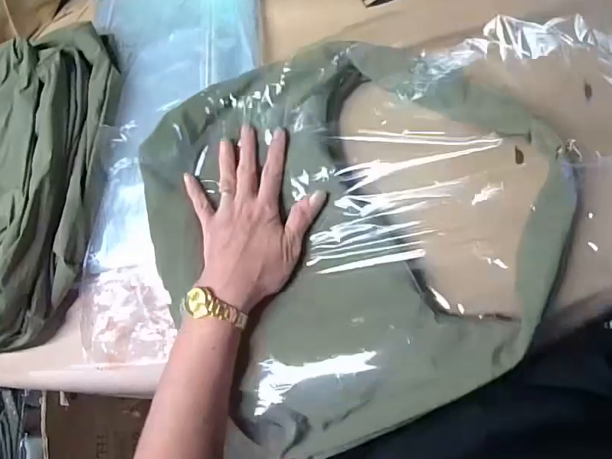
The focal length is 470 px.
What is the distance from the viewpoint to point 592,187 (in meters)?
0.359

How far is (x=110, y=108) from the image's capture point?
1.672 ft

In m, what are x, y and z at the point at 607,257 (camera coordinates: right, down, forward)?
(0.253, 0.029, 0.341)

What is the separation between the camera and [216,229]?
41.1 cm

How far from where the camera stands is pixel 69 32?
55.6cm

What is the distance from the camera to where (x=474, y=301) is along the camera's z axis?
0.365 m

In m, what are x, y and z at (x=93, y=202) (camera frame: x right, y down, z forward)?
(-0.233, -0.022, 0.472)

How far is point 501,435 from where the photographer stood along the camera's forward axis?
13.76 inches

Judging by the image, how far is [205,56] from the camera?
1.701 feet

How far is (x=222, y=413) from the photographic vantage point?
36.1 cm

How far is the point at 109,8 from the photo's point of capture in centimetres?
61.1
